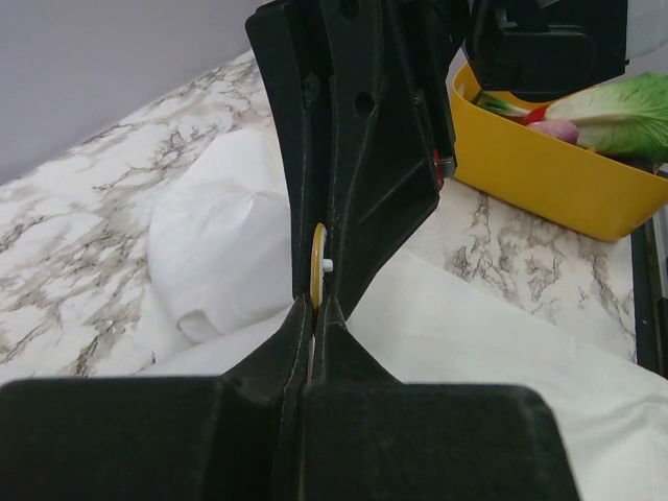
Prompt: Need to know the nearer one: pixel (x=144, y=289) or pixel (x=420, y=190).
Response: pixel (x=420, y=190)

Prompt: How far into the scene is pixel (x=52, y=279), counting from the camera? In centimeters, please.
Response: 38.8 centimeters

Prompt: Say the depth of pixel (x=574, y=228). In centimeters, please.
Response: 54.4 centimeters

Prompt: Does the gap between the lens and pixel (x=460, y=335) exceed 90 centimeters? Return a boolean.
Response: false

